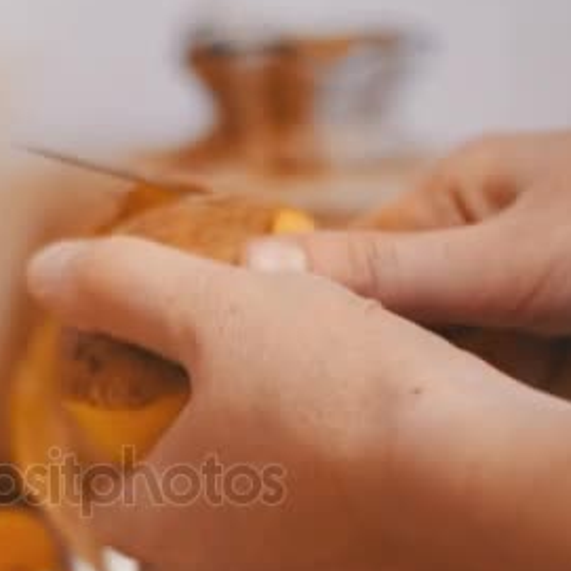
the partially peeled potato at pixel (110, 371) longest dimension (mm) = 85
